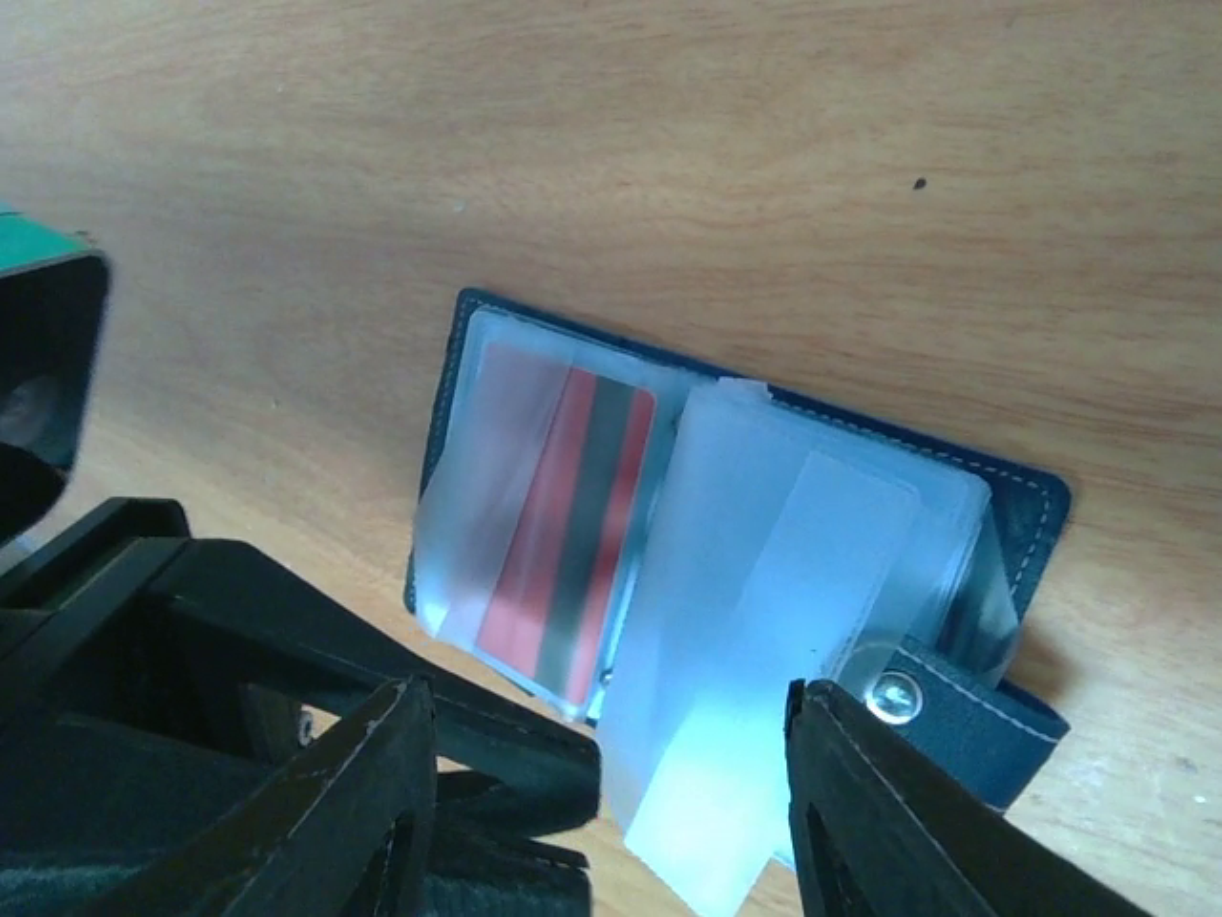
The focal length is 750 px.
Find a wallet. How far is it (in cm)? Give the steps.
Position in the image: (659, 535)
Endpoints: (414, 540), (1053, 747)
Span in pixels = √((1053 − 414)² + (747 − 540)²) = 672 px
Actual span ≈ 16.5 cm
Depth = focal length × actual span / span in pixels = 750 × 16.5 / 672 = 18.4 cm
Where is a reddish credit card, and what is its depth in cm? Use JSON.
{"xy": [548, 606], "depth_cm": 19.7}
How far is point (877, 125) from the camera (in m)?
0.150
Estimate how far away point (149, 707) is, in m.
0.119
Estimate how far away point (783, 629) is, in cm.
14.5
